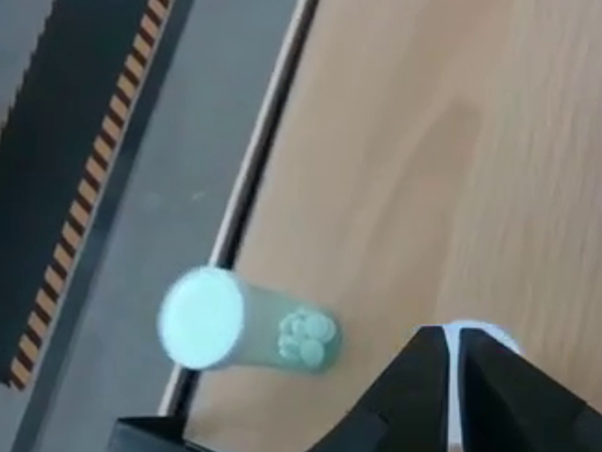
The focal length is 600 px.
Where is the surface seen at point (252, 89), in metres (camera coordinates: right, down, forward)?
(-0.116, -0.348, 1.594)

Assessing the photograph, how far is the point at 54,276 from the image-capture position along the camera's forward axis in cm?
176.8

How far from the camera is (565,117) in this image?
0.621 feet

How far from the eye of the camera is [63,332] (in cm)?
170.0

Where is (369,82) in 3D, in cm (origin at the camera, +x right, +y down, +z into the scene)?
(2.7, -5.5, 23.1)

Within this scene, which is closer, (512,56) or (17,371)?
(512,56)

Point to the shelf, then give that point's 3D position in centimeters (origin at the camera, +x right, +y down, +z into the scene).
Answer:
[543, 188], at (7.9, -1.3, 18.7)

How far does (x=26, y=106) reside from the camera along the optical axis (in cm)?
202.9

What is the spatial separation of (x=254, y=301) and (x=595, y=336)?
10.1 cm

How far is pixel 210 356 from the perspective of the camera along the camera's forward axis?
158 mm

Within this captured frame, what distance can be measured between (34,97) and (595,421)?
2.176m

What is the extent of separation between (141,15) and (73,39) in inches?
10.75

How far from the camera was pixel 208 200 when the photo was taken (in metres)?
1.570

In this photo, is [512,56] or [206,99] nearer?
[512,56]

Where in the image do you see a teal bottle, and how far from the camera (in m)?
(245, 326), 0.159 m

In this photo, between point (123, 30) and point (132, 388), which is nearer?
point (132, 388)

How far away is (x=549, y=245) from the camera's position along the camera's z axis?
18.1 centimetres

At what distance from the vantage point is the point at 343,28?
24.4 centimetres

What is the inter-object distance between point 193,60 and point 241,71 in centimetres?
17.7
